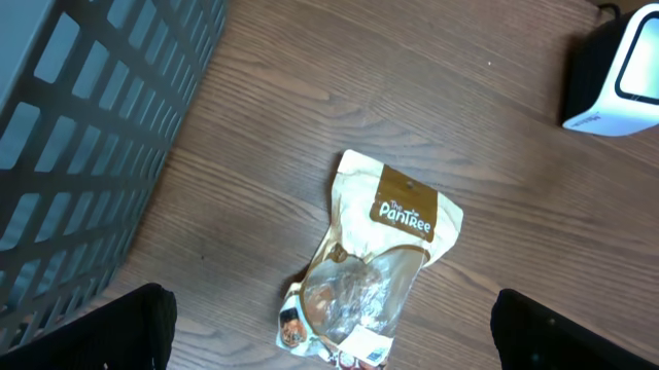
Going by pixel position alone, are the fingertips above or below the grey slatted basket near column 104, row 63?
The fingertips appear below the grey slatted basket near column 104, row 63 in the picture.
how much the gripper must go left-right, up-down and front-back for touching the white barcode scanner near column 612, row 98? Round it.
30 cm right, 0 cm up and 29 cm forward from the fingertips.
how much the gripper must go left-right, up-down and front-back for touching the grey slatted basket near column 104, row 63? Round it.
11 cm left, 6 cm up and 10 cm forward from the fingertips.
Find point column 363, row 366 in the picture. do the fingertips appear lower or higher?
In the picture, the fingertips appear higher than point column 363, row 366.
